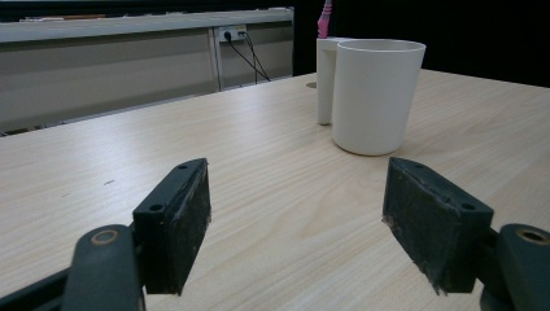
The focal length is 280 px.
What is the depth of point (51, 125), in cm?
138.5
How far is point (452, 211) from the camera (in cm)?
6.7
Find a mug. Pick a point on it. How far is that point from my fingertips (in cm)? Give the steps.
Where the fingertips would meet: pixel (298, 174), depth ≈ 11.4 cm
Mug: pixel (376, 93), depth ≈ 24.0 cm
Forward = object depth − fingertip depth = 24.0 − 11.4 = 12.6 cm
Right of the fingertips ≈ 7.8 cm
Down from the fingertips ≈ -6.0 cm
Straight-line distance = √(forward² + right² + down²) = √(12.6² + 7.8² + (-6.0)²) = 16.0 cm
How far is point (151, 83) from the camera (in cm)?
156.0
